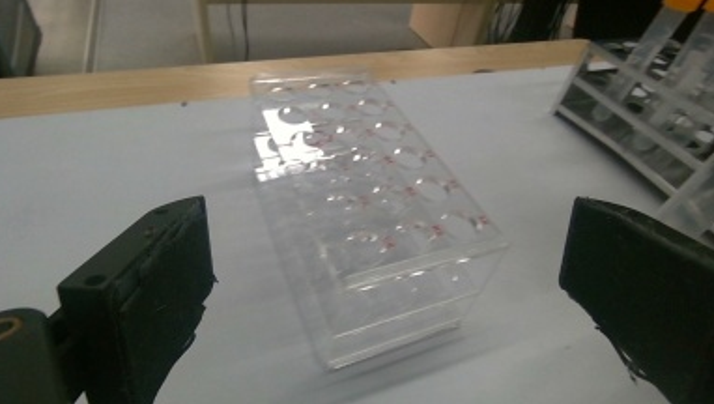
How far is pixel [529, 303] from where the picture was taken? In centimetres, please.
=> 24.3 centimetres.
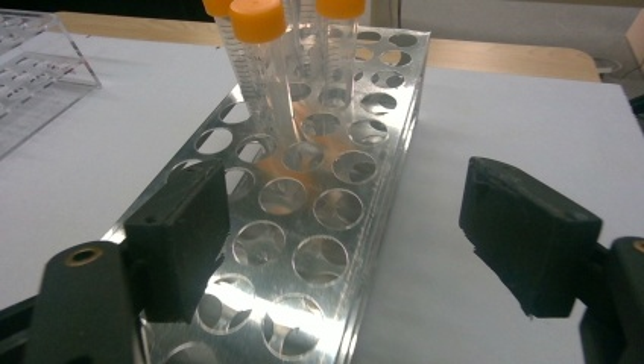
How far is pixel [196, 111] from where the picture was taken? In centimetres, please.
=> 30.4 centimetres.
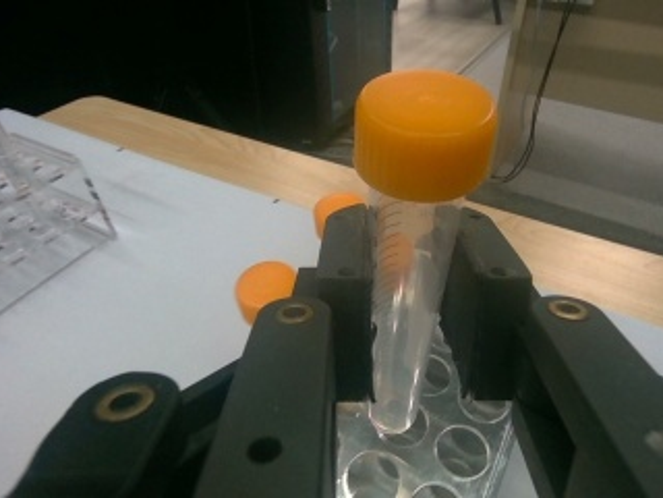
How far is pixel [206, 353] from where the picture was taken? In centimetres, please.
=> 28.7 centimetres.
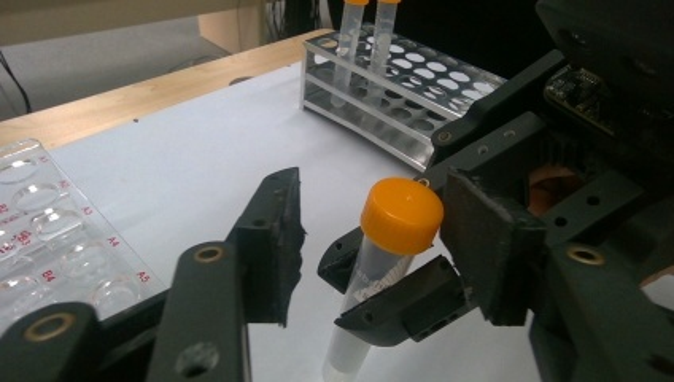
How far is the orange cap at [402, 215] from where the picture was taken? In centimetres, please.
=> 9.0 centimetres.
